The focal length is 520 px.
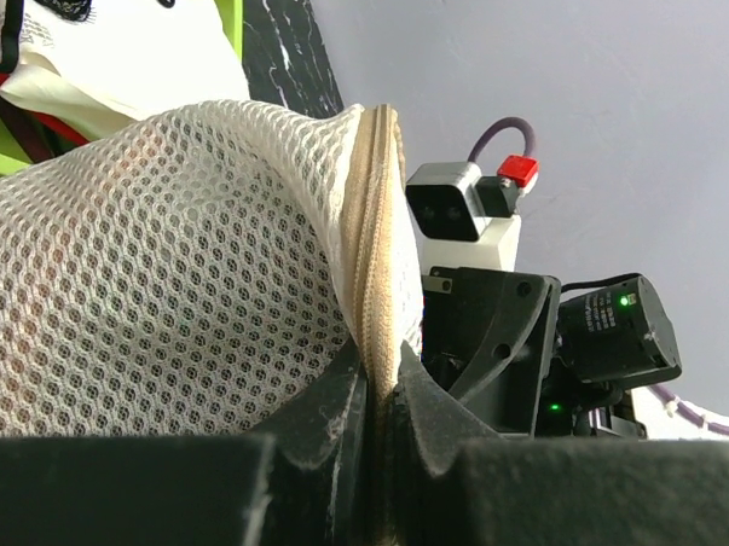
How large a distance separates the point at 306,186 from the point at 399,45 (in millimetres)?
620

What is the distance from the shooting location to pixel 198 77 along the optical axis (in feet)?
1.031

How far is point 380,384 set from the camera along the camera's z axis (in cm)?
11.1

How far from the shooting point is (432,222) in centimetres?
29.5

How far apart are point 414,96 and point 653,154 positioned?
1.028ft

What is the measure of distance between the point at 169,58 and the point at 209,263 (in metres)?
0.207

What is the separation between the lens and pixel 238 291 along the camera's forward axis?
150 millimetres

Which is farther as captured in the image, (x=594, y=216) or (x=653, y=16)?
(x=594, y=216)

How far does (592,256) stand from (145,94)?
1.993 ft

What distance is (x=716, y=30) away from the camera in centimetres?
56.7

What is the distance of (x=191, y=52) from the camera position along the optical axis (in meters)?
0.324

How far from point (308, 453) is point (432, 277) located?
23.4cm

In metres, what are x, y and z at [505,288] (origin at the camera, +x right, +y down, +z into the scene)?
(0.070, 0.008, 0.254)

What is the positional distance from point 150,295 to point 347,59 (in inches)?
25.25

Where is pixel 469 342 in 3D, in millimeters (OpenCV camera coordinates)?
(54, 36, 267)

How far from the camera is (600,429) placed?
0.335 m

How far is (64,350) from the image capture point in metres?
0.150

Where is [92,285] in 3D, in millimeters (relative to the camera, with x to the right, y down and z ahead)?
(-77, 4, 151)

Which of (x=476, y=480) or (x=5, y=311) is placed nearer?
(x=476, y=480)

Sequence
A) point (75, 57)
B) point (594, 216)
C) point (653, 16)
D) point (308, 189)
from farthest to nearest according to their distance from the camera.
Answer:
1. point (594, 216)
2. point (653, 16)
3. point (75, 57)
4. point (308, 189)

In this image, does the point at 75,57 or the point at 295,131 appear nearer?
the point at 295,131

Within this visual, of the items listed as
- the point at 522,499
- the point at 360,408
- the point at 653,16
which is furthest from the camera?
the point at 653,16

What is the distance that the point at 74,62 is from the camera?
0.782 feet
